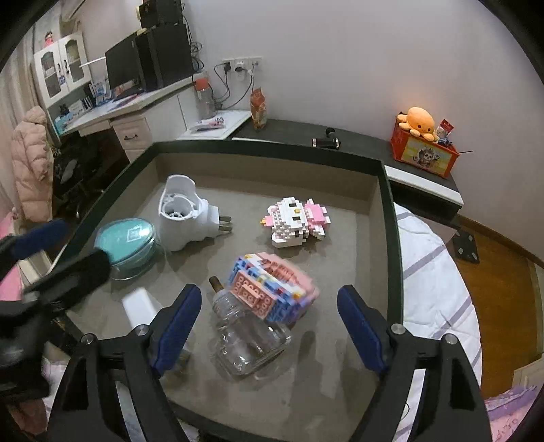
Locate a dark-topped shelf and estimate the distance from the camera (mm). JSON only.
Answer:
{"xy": [367, 145], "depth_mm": 894}

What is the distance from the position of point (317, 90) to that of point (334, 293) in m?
1.092

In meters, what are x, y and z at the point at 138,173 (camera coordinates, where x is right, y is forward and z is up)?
(-0.162, 0.220, 0.075)

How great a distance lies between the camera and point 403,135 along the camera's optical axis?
71.2 centimetres

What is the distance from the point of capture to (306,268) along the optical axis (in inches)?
6.85

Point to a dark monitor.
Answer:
[124,64]

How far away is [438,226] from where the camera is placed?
30.22 inches

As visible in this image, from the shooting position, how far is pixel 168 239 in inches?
6.75

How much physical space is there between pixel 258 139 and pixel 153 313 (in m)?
0.959

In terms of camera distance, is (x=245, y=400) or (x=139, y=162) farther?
(x=139, y=162)

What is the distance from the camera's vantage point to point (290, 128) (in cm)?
100.0

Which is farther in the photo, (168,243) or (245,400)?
(168,243)

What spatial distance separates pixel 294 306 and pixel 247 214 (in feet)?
0.389

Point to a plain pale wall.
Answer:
(340, 50)

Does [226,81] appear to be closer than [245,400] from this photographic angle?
No

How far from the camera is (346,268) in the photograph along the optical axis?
0.172m

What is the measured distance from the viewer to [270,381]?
120 millimetres

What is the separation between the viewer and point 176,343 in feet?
0.241

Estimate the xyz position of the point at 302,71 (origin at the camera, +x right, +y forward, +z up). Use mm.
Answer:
(177, 827, 822)

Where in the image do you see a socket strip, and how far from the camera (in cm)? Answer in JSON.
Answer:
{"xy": [239, 64], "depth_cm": 87.5}

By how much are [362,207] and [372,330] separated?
0.165 m

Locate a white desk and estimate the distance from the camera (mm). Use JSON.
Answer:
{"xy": [132, 131], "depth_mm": 797}
